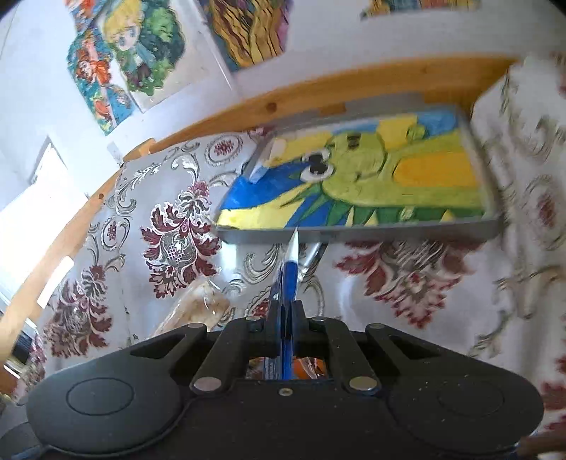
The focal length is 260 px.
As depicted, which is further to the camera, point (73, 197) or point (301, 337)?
point (73, 197)

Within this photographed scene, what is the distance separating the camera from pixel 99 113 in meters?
0.65

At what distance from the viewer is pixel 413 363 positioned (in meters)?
0.06

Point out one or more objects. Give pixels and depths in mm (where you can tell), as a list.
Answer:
- tray (353, 183): 357 mm
- blue packet (288, 279)

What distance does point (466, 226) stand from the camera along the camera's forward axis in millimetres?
214

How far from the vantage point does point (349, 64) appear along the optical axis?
1.343 ft

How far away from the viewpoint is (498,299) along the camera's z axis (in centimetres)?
18.3

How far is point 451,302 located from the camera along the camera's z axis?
21.1cm

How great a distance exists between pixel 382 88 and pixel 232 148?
0.28 meters

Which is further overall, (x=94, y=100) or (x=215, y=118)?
(x=94, y=100)

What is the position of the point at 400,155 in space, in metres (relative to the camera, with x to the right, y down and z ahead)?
(0.170, -0.131, 0.352)

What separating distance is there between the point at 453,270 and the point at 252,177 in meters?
0.34

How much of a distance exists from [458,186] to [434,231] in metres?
0.10

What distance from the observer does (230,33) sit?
40.8 centimetres

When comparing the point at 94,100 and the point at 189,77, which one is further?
the point at 94,100

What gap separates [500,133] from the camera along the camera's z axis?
0.23 metres

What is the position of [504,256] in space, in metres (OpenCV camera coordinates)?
(0.212, 0.012, 0.192)

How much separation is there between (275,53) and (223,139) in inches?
8.26
